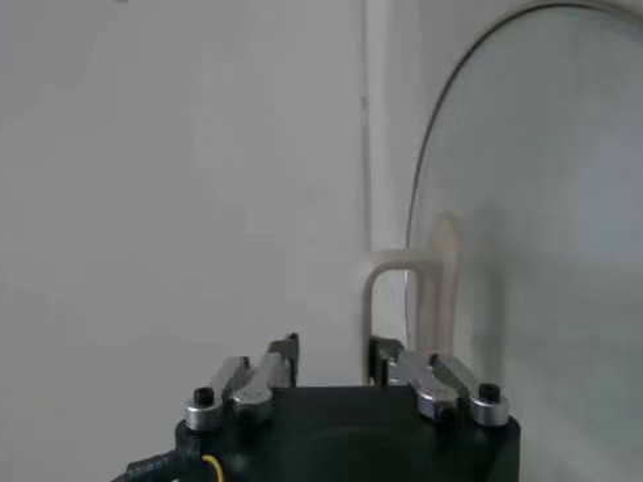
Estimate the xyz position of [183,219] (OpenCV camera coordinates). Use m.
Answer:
(-0.174, -0.027, 0.542)

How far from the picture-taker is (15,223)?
51.2 centimetres

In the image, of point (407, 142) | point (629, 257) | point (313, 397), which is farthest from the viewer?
point (407, 142)

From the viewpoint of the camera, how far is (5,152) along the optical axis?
0.49m

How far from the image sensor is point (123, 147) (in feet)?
1.71

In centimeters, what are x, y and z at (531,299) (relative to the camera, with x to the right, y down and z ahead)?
(9.4, 2.6, 19.6)

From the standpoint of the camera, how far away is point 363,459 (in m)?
0.13

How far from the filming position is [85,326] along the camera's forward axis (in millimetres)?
547

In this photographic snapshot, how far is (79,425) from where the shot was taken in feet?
1.85

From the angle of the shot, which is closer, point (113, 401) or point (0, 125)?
point (0, 125)

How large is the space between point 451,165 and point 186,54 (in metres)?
0.39

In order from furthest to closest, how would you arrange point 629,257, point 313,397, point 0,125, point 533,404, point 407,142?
point 0,125 → point 407,142 → point 533,404 → point 313,397 → point 629,257

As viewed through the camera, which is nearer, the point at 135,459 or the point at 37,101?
the point at 37,101

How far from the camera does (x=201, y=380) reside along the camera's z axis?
1.864ft

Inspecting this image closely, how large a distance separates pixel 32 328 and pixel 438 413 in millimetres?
566

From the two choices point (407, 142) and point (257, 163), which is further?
point (257, 163)

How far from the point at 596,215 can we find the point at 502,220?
0.06m

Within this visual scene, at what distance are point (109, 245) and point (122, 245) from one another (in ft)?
0.05

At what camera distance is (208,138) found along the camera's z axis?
53.2cm

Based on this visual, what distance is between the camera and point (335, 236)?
0.56m

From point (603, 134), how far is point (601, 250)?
40 millimetres

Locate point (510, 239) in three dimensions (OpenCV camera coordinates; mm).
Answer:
(90, -1, 209)

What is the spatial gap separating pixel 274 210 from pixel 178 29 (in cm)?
24.3
